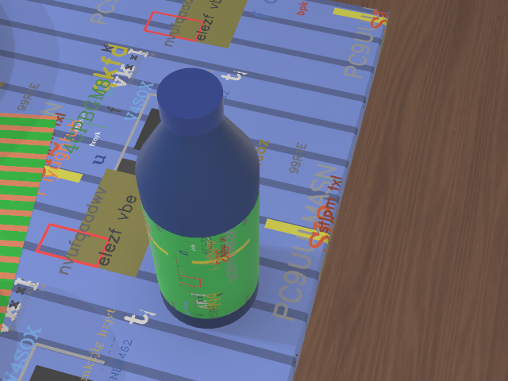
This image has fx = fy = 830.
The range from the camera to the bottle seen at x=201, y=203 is 39.9 cm.
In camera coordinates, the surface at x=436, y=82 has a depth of 175.4 cm.
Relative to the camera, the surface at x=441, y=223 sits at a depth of 156.1 cm.
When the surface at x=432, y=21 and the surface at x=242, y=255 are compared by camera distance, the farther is the surface at x=432, y=21.
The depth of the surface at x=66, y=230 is 55.1 cm.
